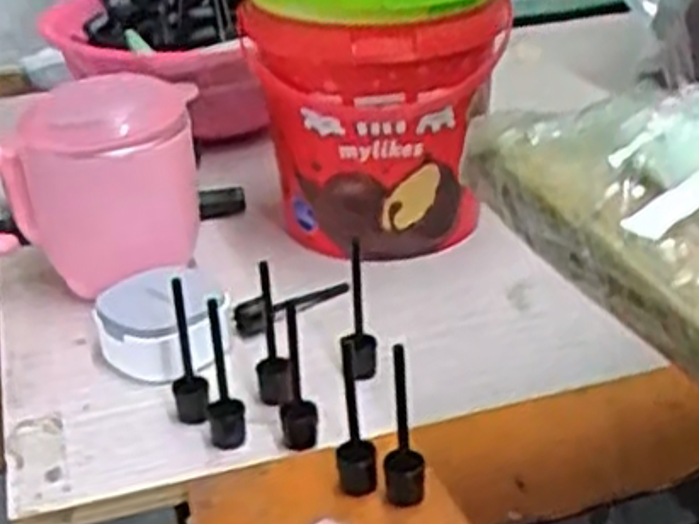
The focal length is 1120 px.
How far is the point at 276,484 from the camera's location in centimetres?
41.8

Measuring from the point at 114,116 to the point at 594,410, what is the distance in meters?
0.243

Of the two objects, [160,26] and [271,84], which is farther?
[160,26]

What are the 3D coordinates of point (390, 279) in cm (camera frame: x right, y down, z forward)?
(2.1, 0.9, 56.2)

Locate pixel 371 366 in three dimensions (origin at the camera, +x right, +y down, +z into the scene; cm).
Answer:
(1.0, 4.5, 48.4)

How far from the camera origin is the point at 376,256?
22.19 inches

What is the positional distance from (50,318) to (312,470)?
181 mm

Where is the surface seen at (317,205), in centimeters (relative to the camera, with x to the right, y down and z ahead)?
(-1.6, -2.8, 55.8)

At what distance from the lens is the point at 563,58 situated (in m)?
0.859

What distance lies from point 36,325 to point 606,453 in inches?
10.66

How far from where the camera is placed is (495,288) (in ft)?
1.792

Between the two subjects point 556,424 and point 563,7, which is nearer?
point 556,424

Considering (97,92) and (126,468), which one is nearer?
(126,468)

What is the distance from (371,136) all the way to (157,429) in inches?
6.70

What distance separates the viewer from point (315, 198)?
0.558 meters

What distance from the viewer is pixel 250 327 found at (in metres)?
0.517

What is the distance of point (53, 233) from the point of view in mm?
589

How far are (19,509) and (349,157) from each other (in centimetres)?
22.4

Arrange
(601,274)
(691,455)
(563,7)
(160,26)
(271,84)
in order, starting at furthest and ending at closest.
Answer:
1. (563,7)
2. (160,26)
3. (271,84)
4. (691,455)
5. (601,274)

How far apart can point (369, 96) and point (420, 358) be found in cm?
12.4

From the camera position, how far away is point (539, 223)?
328mm

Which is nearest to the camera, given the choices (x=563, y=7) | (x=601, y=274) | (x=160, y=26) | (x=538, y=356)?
(x=601, y=274)

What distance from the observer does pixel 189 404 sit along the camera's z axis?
0.465m
